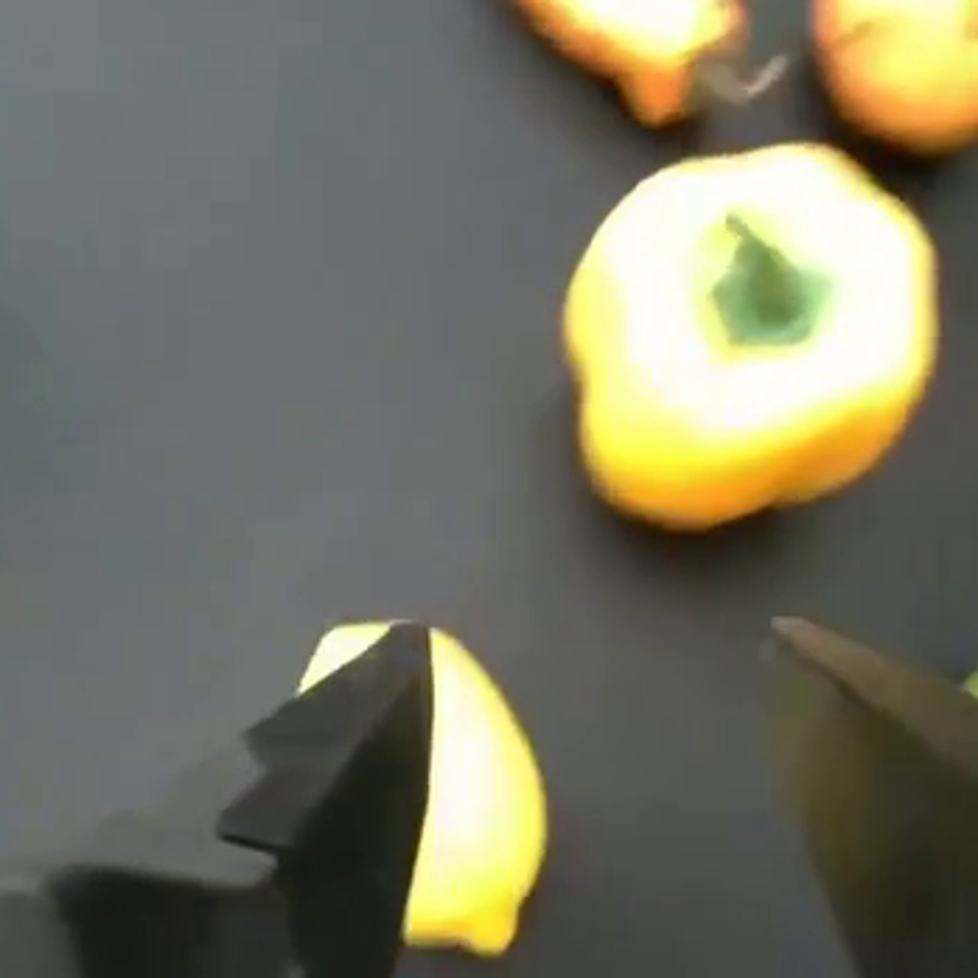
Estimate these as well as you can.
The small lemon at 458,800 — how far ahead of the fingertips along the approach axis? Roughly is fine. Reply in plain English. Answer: Along where the gripper points, the separation between its tips and the small lemon at 458,800 is 5 cm.
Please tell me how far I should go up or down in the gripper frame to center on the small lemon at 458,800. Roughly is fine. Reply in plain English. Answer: Aligning the fingers with the small lemon at 458,800, as seen in the wrist camera, takes a vertical move of 5 cm down.
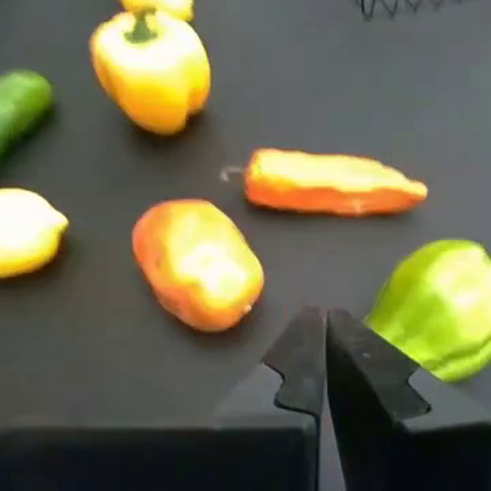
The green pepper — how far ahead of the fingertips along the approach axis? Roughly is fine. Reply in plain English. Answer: Along where the gripper points, the separation between its tips and the green pepper is 10 cm.
